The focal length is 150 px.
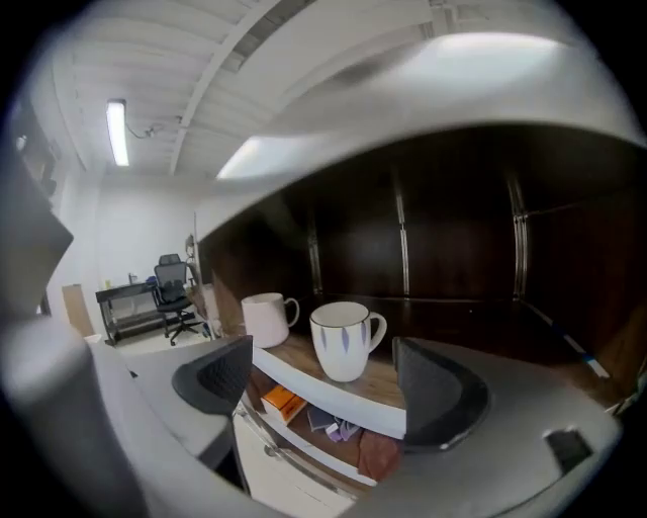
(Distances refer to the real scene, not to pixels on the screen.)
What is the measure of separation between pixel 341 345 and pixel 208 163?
370.7cm

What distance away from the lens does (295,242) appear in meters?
0.592

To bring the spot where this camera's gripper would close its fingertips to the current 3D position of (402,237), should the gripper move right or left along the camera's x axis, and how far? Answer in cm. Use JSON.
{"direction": "right", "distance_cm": 24.4}

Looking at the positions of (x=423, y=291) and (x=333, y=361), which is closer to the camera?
(x=333, y=361)

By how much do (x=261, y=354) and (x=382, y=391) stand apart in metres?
0.207

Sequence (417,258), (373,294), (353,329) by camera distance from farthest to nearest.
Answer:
(373,294) → (417,258) → (353,329)

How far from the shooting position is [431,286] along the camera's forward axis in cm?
40.0

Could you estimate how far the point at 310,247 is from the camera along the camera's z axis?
649 mm

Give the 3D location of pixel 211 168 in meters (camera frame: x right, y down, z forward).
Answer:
(-2.357, -1.893, 2.454)

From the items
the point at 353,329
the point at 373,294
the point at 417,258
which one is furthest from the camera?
the point at 373,294

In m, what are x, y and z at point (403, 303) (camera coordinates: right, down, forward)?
(0.239, 0.132, 0.428)

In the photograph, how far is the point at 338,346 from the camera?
16.6 centimetres

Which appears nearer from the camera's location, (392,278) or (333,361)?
(333,361)

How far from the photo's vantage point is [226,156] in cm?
225.5

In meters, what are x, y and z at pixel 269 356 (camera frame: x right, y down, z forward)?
(-0.097, 0.167, 0.229)

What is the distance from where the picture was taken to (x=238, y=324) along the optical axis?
0.363 meters

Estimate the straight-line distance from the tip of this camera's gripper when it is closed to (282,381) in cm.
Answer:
18.0

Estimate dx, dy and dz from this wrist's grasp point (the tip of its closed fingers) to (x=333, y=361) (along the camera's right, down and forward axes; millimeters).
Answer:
(16, 74, 64)

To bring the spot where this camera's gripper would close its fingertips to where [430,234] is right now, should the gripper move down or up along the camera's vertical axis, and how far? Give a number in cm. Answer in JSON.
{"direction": "up", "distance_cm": 12.7}

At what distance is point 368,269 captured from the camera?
0.516 metres

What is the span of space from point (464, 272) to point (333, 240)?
450 millimetres

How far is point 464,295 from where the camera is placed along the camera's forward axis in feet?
1.130

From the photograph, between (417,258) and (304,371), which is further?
(417,258)

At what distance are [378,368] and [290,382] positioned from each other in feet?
0.437

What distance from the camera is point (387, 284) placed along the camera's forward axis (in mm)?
480

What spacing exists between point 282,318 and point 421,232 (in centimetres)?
43.1

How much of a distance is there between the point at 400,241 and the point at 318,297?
0.353 metres
